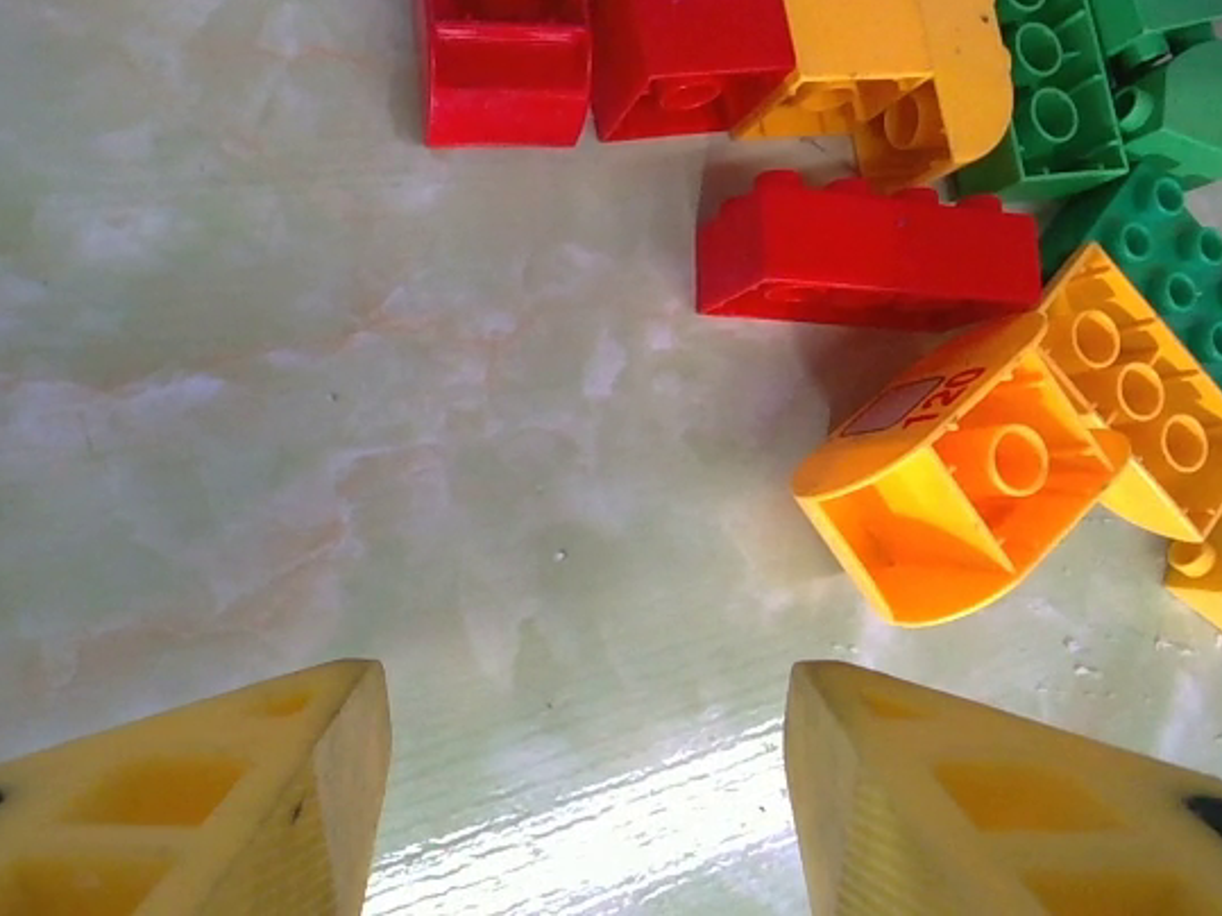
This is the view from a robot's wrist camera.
Q: A hand reaching in from which edge of the photo is more likely to knock the orange lego at (x=962, y=475), left or right?
A: Right.
Q: In top-left-origin pixel coordinates, is the y of the orange lego at (x=962, y=475) minus the y of the long red lego at (x=851, y=257) positive or negative?
A: Positive.
Q: Suppose a robot must pull the orange lego at (x=962, y=475), not push it, so it lines up with the image centre. Which side of the orange lego at (x=962, y=475) should the gripper hold, left or right?
A: Left.
